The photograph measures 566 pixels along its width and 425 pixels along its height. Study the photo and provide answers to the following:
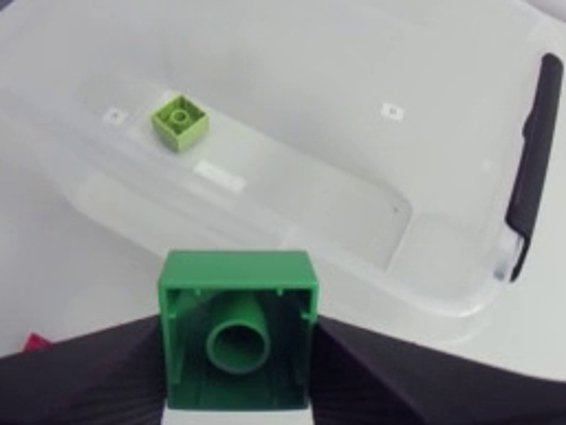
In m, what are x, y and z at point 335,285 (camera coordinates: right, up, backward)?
(0.017, -0.023, -0.155)

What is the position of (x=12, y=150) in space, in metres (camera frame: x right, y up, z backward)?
(-0.224, 0.050, -0.371)

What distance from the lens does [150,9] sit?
0.341m

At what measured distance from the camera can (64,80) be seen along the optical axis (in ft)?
0.997

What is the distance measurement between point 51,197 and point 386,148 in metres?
0.250

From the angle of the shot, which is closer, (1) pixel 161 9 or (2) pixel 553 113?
(2) pixel 553 113

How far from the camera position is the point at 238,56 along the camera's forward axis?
34.7cm

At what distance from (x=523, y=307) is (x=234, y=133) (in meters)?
0.260

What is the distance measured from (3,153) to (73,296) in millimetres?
150

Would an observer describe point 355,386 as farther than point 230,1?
No

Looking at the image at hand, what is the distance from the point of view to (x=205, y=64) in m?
0.368

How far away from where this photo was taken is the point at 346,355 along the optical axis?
0.246 feet

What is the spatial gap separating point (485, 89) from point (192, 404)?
243mm

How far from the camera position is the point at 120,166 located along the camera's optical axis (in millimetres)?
171

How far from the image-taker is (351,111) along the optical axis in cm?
33.4

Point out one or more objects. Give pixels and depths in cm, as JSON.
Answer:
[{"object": "container", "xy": [441, 267], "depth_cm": 34.7}, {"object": "green brick", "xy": [238, 335], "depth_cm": 10.5}, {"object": "lime brick", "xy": [179, 122], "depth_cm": 36.9}]

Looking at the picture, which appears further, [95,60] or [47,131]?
[95,60]

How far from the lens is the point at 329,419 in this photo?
8.4 centimetres
